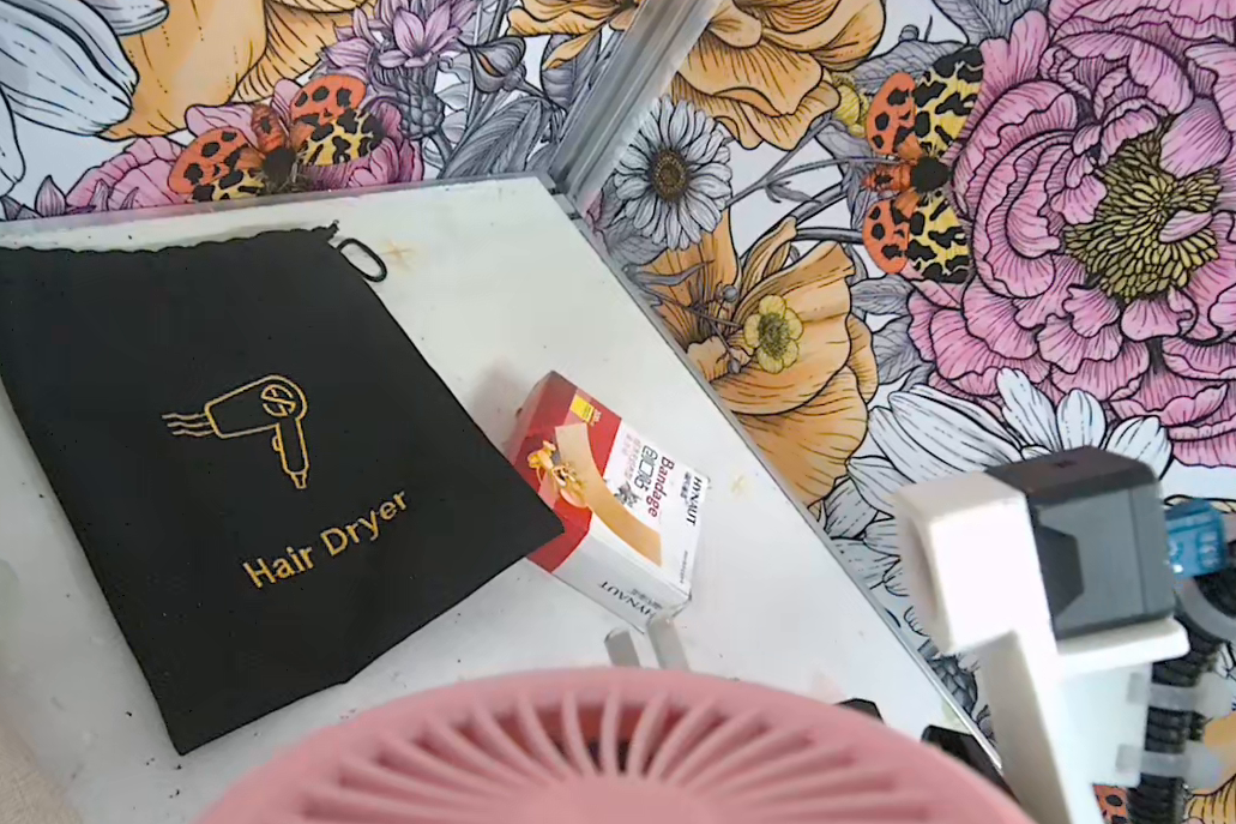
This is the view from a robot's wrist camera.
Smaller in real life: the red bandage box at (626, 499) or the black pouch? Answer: The red bandage box.
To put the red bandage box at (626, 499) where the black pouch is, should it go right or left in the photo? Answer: Left.
